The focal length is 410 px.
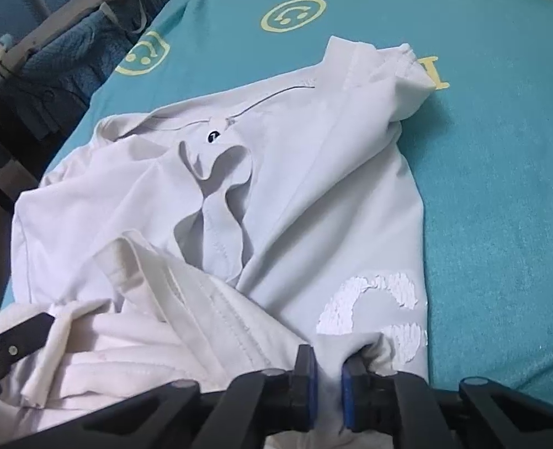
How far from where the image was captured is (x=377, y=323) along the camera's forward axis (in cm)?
16.7

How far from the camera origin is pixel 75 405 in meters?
0.164

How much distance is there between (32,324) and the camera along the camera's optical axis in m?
0.182

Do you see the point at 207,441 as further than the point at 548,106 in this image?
No

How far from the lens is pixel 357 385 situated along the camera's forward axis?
0.322 feet

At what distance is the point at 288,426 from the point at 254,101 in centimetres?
24.2

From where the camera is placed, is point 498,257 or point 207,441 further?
point 498,257

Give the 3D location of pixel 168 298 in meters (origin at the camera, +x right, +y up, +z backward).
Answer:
(-0.044, -0.029, -0.158)

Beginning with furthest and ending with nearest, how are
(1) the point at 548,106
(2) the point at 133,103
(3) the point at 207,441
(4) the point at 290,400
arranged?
(2) the point at 133,103 > (1) the point at 548,106 > (4) the point at 290,400 > (3) the point at 207,441

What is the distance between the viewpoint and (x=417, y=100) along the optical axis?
8.26 inches

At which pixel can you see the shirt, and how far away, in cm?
[317,181], 19.2 cm

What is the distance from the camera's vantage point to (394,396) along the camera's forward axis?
84 millimetres

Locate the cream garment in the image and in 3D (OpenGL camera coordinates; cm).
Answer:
(184,313), at (-3.7, -3.4, -15.6)

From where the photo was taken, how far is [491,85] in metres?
0.246

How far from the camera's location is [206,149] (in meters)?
0.252

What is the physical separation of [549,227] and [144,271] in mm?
191

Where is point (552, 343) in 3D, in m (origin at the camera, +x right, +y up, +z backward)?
(0.116, -0.049, -0.140)

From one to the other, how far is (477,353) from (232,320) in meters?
0.101

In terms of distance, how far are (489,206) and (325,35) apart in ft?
0.806
